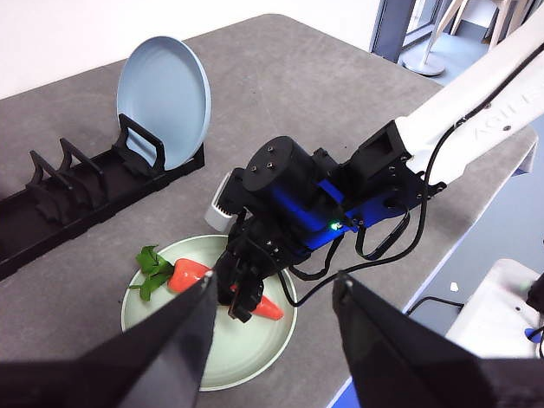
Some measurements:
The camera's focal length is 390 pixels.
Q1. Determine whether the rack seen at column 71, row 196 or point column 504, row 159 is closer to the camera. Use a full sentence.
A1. Looking at the rack seen at column 71, row 196 and point column 504, row 159, what sits nearer the lens is the rack seen at column 71, row 196.

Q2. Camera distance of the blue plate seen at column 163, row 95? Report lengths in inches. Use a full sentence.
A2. The z-distance from the camera to the blue plate seen at column 163, row 95 is 24.7 in.

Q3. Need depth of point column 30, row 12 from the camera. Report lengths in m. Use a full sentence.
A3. In camera coordinates, point column 30, row 12 has a depth of 0.726 m.

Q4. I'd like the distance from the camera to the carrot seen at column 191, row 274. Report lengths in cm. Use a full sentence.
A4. From where the picture was taken, the carrot seen at column 191, row 274 is about 48.6 cm away.

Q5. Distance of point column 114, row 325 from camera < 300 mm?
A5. No.

